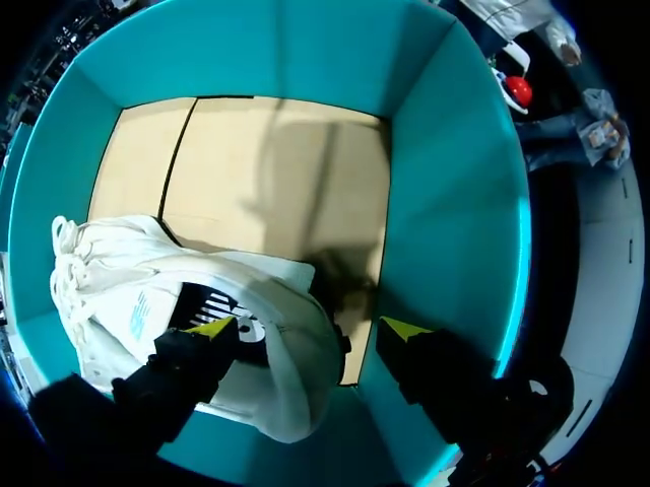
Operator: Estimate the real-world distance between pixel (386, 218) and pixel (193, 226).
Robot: The distance of pixel (386, 218) from pixel (193, 226) is about 6.8 in.
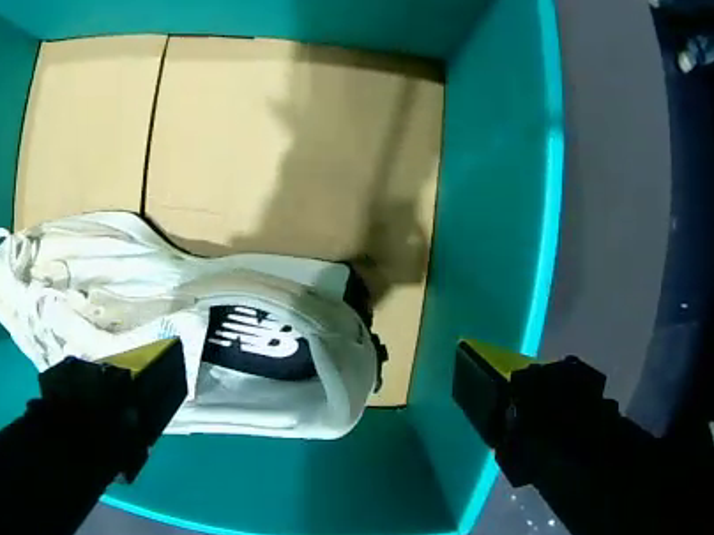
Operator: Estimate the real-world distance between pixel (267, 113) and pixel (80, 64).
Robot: The distance of pixel (267, 113) from pixel (80, 64) is about 7.0 in.
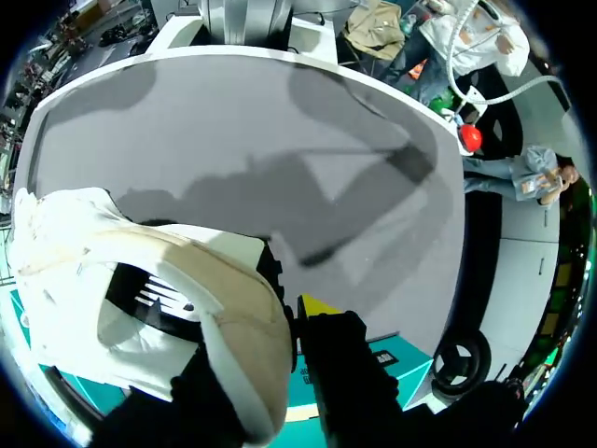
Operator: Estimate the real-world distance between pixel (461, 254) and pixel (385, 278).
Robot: The distance of pixel (461, 254) from pixel (385, 278) is about 14.6 in.
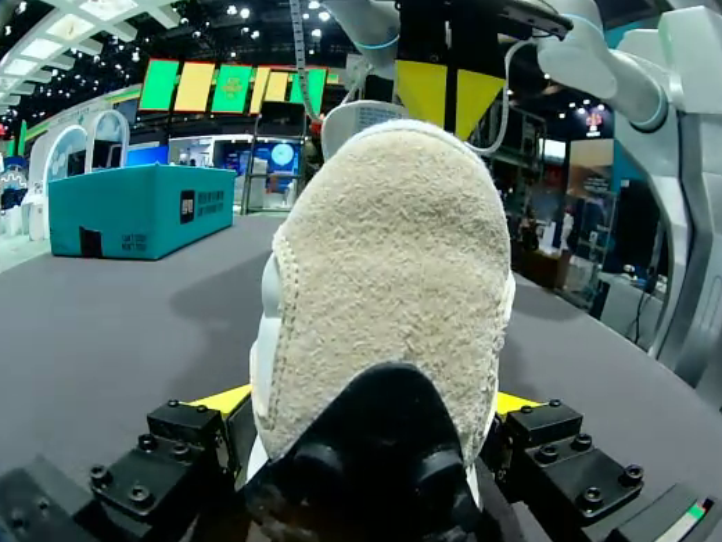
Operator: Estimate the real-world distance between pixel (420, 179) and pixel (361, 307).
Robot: The distance of pixel (420, 179) from pixel (361, 307) is about 1.4 in.
